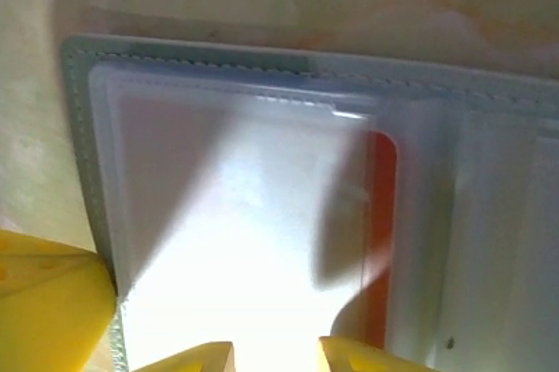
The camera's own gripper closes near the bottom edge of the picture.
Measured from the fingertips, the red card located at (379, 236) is 30 millimeters away.
